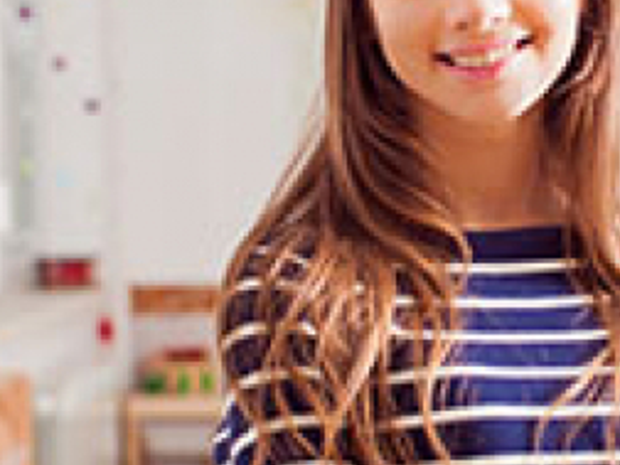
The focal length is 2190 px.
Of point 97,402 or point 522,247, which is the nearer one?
point 522,247

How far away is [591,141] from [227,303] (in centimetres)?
26

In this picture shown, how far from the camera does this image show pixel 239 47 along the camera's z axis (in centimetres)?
606

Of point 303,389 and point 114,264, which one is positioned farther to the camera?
point 114,264

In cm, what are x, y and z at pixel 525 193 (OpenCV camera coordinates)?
(14, -3, 145)

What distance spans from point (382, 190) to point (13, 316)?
12.4 feet

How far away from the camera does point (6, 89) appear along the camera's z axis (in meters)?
5.46

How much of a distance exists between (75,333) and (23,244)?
0.97 feet

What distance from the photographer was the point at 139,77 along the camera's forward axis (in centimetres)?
607

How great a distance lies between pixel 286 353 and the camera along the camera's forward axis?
137cm

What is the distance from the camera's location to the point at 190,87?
6.07 metres

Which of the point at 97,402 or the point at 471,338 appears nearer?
the point at 471,338

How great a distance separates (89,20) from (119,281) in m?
0.73

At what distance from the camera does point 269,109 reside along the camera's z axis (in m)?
6.07

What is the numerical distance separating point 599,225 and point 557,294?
2.1 inches

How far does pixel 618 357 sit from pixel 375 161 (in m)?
0.20

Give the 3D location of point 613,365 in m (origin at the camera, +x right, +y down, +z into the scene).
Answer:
(0.19, 0.08, 1.36)

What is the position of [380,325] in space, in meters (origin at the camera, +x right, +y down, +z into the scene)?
(0.04, 0.06, 1.36)

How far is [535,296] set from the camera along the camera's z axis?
4.60 feet

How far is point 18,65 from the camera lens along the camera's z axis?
553cm

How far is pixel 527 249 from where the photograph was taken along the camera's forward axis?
143 centimetres
